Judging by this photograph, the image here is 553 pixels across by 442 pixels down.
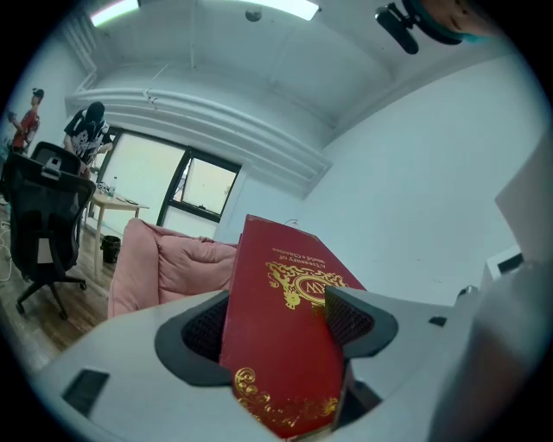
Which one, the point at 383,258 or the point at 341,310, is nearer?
the point at 341,310

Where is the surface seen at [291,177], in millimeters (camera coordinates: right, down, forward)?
(191, -691, 1927)

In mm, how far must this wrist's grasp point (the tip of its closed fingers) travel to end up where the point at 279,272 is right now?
12

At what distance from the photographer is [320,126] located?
75.28 inches

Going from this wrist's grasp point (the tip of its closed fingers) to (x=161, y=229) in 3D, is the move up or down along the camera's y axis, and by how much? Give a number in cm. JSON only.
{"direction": "up", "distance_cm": 2.8}

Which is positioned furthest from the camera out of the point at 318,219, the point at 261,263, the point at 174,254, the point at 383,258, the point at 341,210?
the point at 318,219

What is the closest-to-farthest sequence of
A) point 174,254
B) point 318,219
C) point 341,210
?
point 174,254 < point 341,210 < point 318,219

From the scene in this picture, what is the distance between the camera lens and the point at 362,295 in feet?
0.218

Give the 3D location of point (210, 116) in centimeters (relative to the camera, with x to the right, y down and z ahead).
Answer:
(-82.8, -127.6, 120.9)

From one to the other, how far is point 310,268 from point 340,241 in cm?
103.7

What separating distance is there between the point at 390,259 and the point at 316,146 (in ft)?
6.277

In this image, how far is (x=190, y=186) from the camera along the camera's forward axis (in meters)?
1.734

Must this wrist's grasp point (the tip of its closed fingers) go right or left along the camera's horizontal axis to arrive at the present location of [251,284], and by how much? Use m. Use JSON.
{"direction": "left", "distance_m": 0.030}

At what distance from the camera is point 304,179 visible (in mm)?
1992

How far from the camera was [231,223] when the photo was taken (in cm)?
164.3

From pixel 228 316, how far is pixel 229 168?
6.974ft

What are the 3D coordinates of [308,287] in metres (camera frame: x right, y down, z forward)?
(0.025, 0.057, 0.105)

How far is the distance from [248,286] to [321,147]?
2.337 metres

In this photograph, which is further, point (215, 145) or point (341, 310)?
point (215, 145)

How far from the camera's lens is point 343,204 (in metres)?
1.152

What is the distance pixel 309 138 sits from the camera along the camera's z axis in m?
1.830

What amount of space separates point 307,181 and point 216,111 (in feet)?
5.140

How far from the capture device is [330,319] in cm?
7.5

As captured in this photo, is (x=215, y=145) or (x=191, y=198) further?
(x=191, y=198)

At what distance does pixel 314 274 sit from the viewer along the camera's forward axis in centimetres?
11.9

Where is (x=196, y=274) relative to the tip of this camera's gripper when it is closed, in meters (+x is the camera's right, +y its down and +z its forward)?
(-0.325, 0.146, 0.323)

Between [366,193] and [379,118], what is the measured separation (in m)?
0.886
